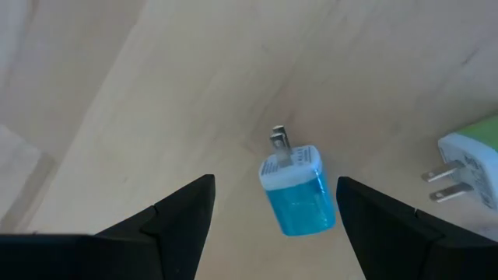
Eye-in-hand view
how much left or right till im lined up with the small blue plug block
Right 0.5 inches.
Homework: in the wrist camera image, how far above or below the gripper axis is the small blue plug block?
Down 0.3 inches.
